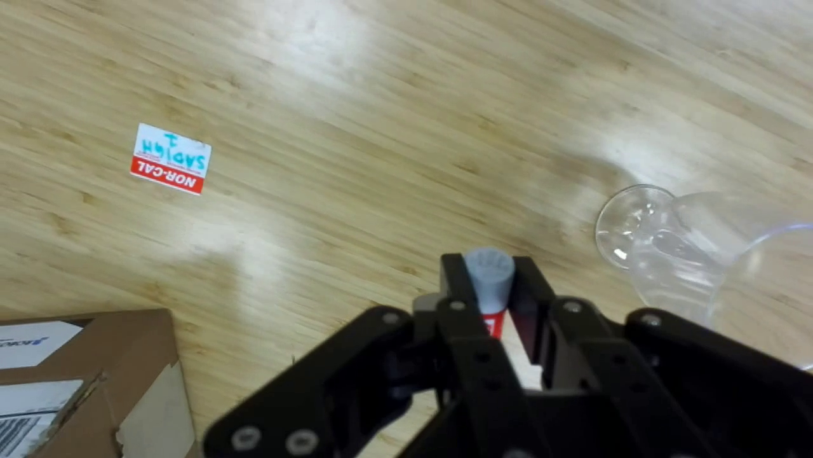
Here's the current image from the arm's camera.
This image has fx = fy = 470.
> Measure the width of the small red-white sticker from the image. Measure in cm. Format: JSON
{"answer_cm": 5.1}
